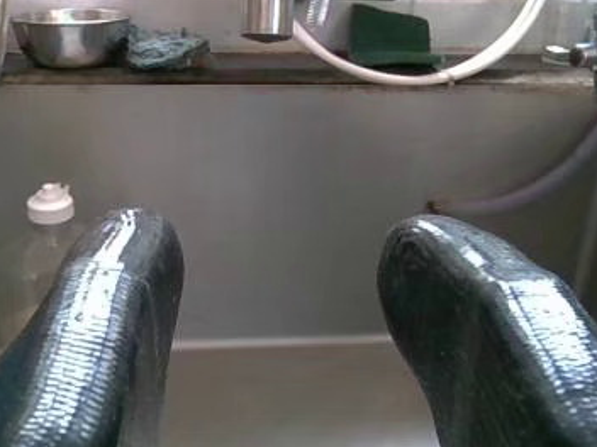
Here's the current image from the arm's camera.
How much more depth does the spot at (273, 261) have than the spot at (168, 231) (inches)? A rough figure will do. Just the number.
17
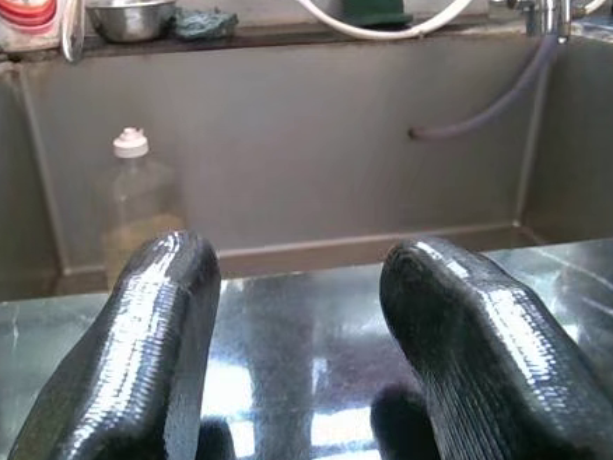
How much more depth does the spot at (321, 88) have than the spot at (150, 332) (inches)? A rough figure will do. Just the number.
19
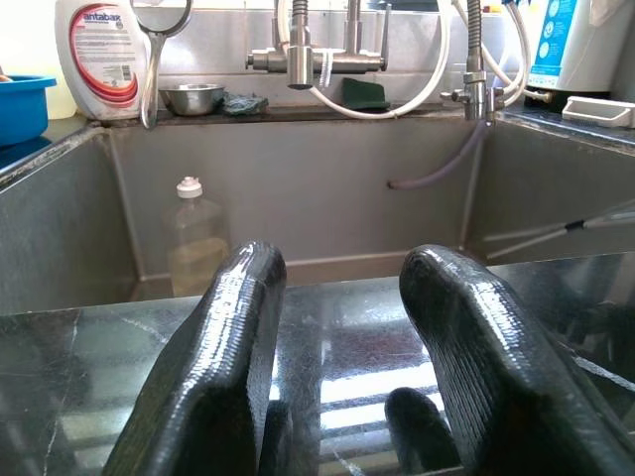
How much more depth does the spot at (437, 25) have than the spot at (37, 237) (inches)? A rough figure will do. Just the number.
10
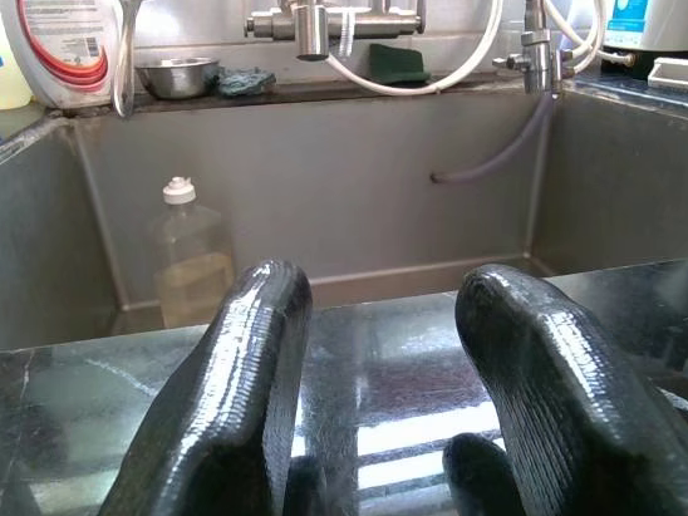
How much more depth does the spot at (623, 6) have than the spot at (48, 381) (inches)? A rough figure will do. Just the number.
16
